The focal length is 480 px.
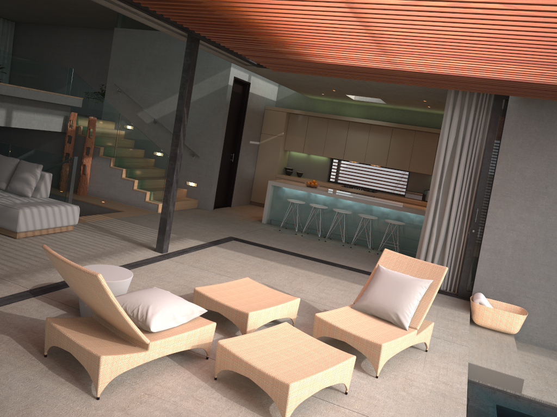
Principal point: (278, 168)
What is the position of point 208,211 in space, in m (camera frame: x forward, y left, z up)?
(10.36, 1.51, -0.93)

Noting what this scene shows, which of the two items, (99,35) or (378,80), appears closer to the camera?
(378,80)

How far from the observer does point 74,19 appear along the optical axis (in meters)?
14.2

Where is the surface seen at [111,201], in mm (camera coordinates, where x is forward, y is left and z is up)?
(9712, 3380, -667)

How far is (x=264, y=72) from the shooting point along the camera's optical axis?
29.1ft

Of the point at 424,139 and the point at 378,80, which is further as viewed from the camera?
the point at 424,139

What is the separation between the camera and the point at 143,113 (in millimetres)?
11179

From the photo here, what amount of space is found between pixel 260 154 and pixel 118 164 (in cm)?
375

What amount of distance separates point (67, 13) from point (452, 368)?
13.3 metres

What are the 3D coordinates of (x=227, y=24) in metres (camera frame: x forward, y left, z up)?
(4.59, 0.49, 1.37)

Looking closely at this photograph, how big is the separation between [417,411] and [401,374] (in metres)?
0.56

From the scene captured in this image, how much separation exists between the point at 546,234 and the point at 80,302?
18.1ft

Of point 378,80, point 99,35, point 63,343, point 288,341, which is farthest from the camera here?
point 99,35

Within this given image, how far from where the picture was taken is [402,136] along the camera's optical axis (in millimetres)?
11167

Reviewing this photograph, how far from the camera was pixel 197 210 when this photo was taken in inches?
402

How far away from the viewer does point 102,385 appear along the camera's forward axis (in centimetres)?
301

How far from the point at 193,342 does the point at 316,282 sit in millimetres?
3029

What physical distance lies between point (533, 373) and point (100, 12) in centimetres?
1216

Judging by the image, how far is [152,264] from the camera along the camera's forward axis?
5.99 m

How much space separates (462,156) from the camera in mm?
6869

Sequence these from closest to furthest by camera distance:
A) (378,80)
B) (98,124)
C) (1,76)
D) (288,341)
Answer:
(288,341), (378,80), (1,76), (98,124)

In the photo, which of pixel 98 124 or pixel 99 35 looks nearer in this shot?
pixel 98 124

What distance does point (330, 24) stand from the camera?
3.88 m
